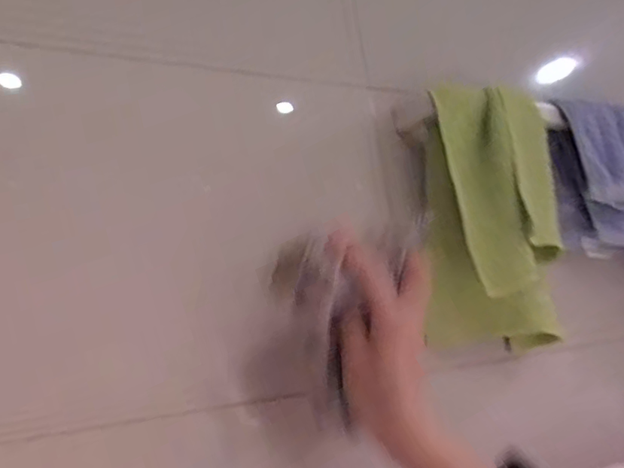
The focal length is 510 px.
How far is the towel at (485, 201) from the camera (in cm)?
49.3
